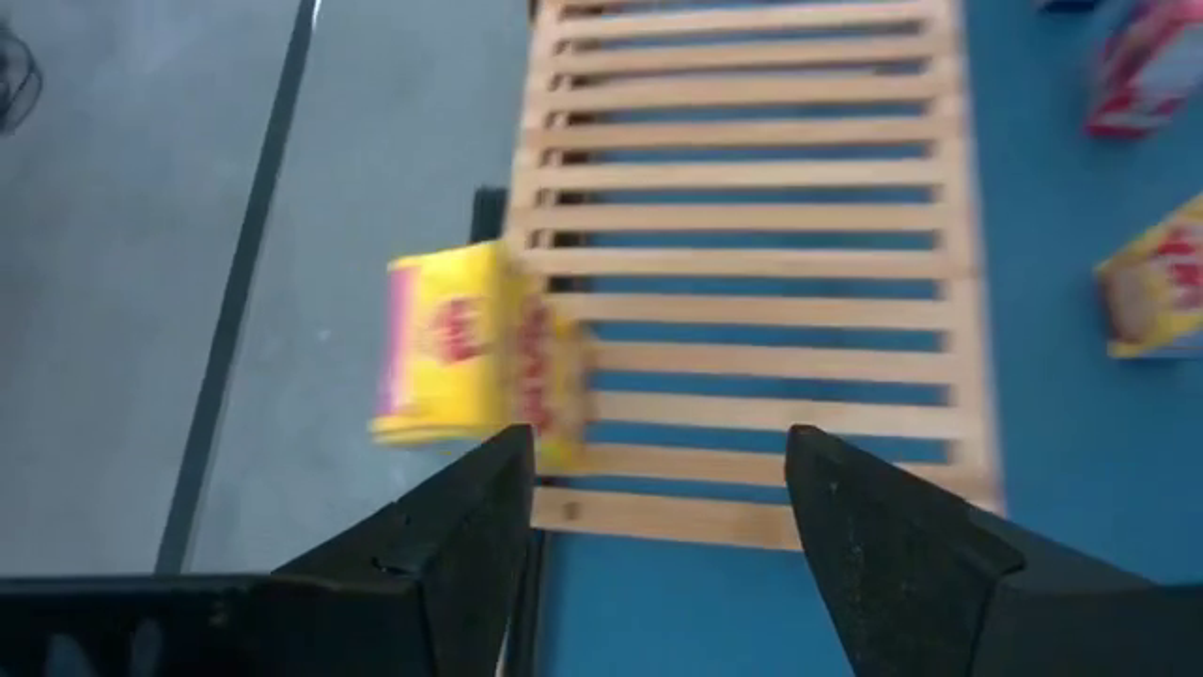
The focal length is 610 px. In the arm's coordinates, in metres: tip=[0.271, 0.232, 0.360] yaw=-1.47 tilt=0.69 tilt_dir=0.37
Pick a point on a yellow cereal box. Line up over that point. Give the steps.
Yellow cereal box: pixel (1151, 279)
Where the gripper would land: (719, 508)
Offset right in the image ≈ 0.278 m
Offset up in the image ≈ 0.146 m
Image right, in the arm's axes = (cos(yaw), sin(yaw)) = (cos(-1.47), sin(-1.47)) = (0.101, -0.995)
Image up, in the arm's axes = (-sin(yaw), cos(yaw)) = (0.995, 0.101)
Move = offset right × image right + offset up × image up = 0.278 × (0.101, -0.995) + 0.146 × (0.995, 0.101) = (0.173, -0.262) m
Target = tip + move = (0.271, 0.232) + (0.173, -0.262) = (0.444, -0.030) m
Distance to move = √(0.173² + (-0.262)²) = 0.314 m
Lined up to begin with (within 0.02 m)? 0.314 ≥ 0.02, so no
